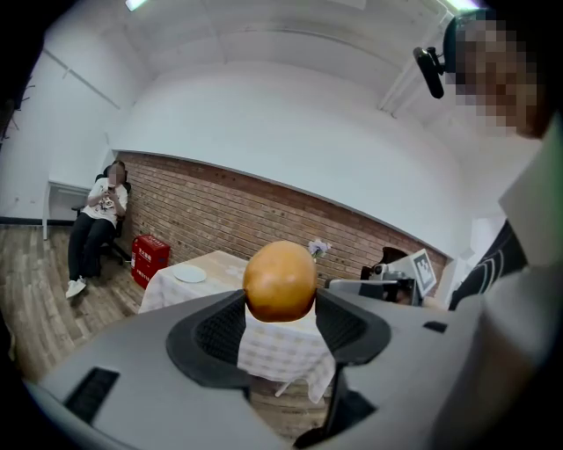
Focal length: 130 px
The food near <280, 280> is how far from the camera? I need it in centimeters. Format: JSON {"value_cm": 10.6}
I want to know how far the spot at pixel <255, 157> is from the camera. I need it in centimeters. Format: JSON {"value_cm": 105.5}
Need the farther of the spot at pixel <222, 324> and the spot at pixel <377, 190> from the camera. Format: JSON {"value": "spot at pixel <377, 190>"}
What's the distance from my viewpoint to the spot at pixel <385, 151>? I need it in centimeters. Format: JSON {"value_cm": 105.7}
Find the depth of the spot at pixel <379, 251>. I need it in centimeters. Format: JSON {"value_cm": 116.9}
